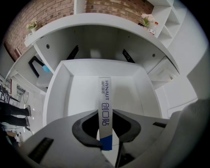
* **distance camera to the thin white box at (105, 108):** 7 centimetres
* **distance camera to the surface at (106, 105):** 7 centimetres
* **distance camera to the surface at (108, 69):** 19 centimetres
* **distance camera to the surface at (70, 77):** 20 centimetres
